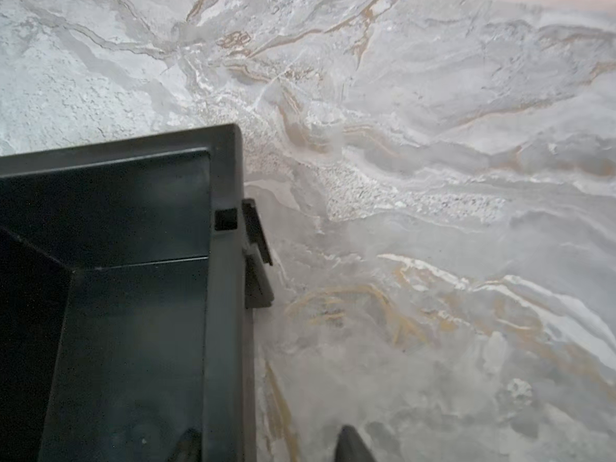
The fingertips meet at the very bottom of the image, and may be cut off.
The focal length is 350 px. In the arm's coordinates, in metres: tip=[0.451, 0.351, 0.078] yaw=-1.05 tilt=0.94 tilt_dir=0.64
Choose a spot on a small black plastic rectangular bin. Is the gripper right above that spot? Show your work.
Small black plastic rectangular bin: pixel (223, 293)
Spot straight below the gripper: (299, 446)
Gap right in the image ≈ -0.013 m
Gap up in the image ≈ 0.035 m
Image right, in the arm's axes = (cos(yaw), sin(yaw)) = (cos(-1.05), sin(-1.05)) = (0.498, -0.867)
Image up, in the arm's axes = (-sin(yaw), cos(yaw)) = (0.867, 0.498)
Move = gap right · image right + gap up · image up = -0.013 · (0.498, -0.867) + 0.035 · (0.867, 0.498) = (0.024, 0.029) m
Target = tip + move = (0.451, 0.351) + (0.024, 0.029) = (0.475, 0.380) m
Distance to move = √(0.024² + 0.029²) = 0.038 m
Lined up (within 0.02 m)? 0.038 ≥ 0.02, so no
